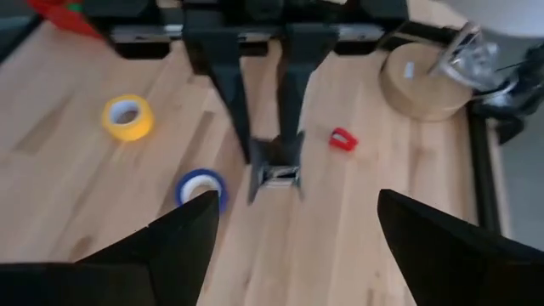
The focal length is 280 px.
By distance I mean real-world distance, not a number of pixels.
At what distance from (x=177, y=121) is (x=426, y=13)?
534 millimetres

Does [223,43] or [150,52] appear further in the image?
[150,52]

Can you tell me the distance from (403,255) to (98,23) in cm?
17.2

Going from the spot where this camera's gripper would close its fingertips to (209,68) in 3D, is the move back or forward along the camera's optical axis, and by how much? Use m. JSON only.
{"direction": "forward", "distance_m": 0.046}

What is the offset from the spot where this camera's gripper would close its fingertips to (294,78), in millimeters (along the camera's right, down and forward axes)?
(0, -62, 54)

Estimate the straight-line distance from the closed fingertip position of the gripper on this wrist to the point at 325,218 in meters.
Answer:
0.26

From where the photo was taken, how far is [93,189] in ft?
1.13

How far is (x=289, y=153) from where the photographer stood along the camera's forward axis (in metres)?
0.15

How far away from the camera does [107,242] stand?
1.046 ft

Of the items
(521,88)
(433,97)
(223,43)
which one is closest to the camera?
(223,43)

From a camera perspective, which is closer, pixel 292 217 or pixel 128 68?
pixel 292 217

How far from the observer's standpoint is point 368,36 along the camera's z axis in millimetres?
183

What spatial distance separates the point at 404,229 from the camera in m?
0.09

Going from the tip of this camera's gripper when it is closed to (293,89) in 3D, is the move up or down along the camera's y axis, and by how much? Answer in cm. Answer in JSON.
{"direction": "up", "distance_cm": 5.6}

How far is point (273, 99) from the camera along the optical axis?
43.2 centimetres

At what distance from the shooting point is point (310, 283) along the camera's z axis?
12.54 inches

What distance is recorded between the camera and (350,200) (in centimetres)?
36.8

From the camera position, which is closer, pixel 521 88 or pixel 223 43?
pixel 223 43

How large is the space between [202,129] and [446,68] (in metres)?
0.38

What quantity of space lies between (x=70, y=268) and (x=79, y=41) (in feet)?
1.80

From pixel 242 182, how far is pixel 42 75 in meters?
0.35

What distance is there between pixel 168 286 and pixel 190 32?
0.12 meters

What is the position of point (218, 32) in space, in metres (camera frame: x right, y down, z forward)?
(-0.031, -0.063, 0.144)

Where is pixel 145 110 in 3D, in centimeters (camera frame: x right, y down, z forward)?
(-18.1, -5.8, 37.7)

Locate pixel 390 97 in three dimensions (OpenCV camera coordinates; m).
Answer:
(0.183, -0.090, 0.442)

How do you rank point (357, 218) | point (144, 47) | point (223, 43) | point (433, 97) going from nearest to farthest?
point (223, 43)
point (144, 47)
point (357, 218)
point (433, 97)

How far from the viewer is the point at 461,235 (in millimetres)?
68
